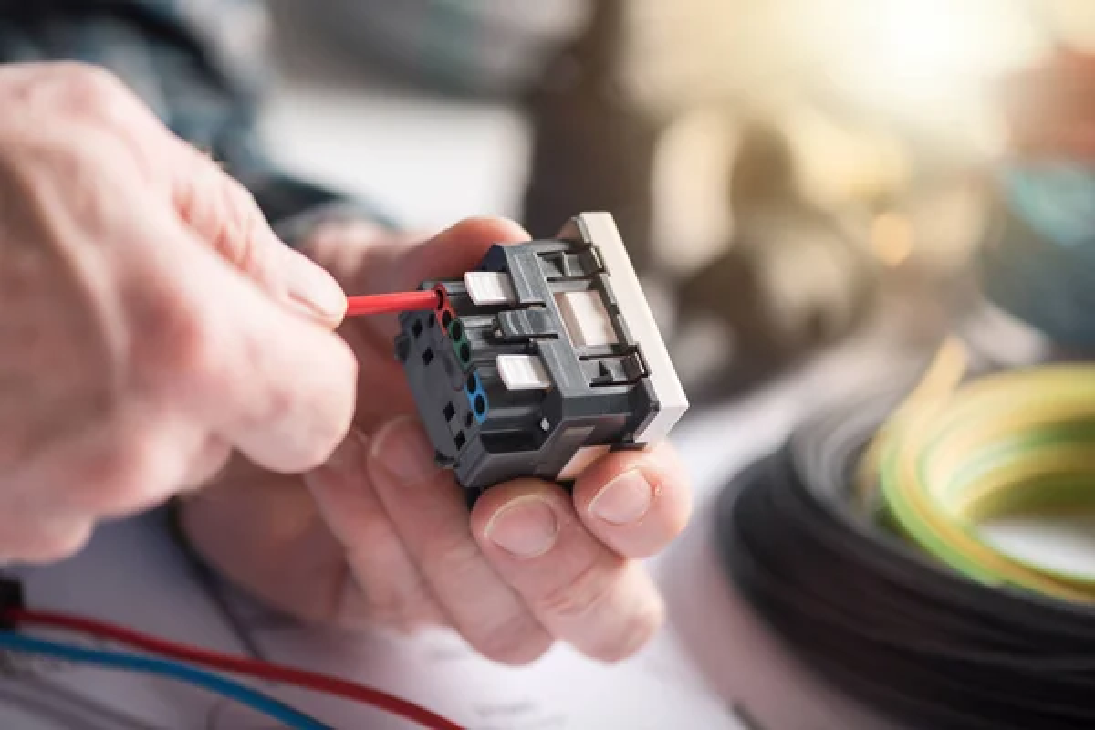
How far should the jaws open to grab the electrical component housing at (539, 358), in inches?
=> 1.6 in wide.
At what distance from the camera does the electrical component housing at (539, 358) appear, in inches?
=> It's 10.8 in away.
